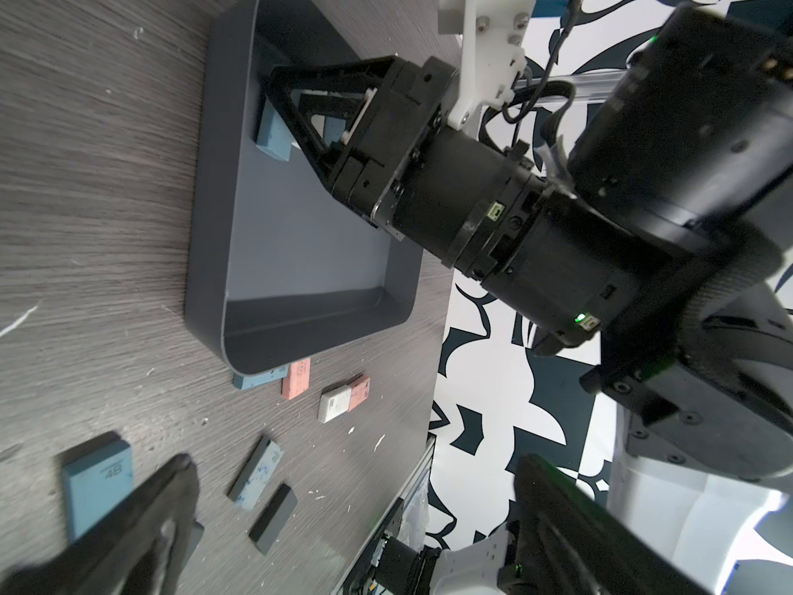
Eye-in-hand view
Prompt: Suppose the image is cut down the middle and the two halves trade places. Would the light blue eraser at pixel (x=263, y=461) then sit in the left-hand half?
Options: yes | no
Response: no

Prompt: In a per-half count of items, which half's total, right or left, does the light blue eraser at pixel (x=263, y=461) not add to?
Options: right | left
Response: right

